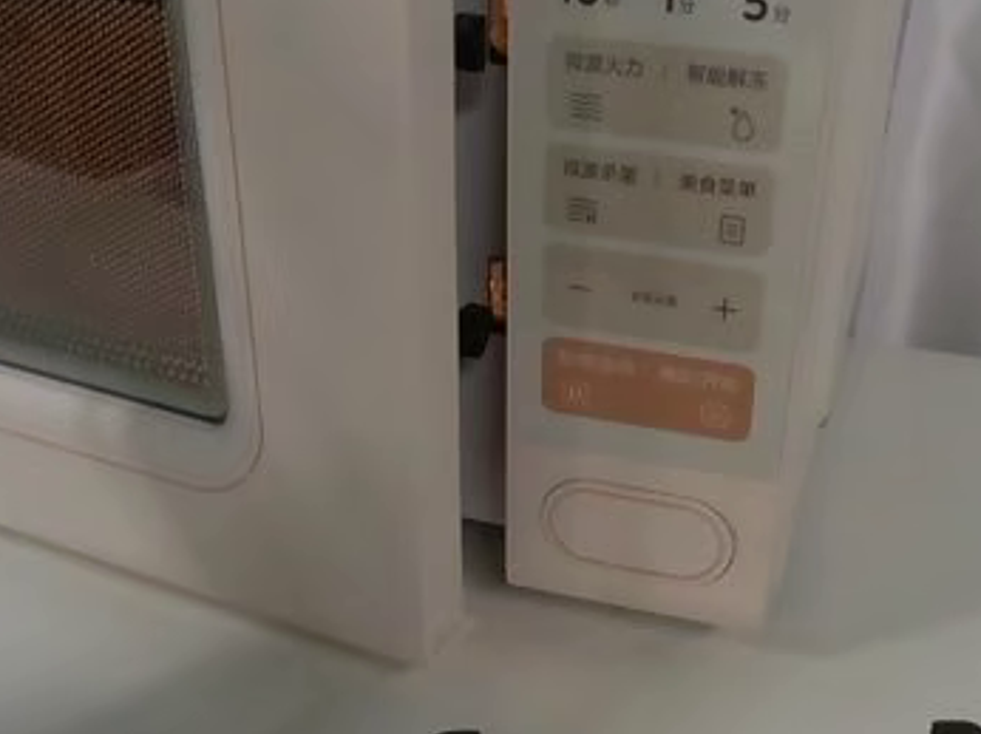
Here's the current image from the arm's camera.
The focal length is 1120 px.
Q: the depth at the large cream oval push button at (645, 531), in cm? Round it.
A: 33
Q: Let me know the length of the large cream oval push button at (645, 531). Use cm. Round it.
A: 6
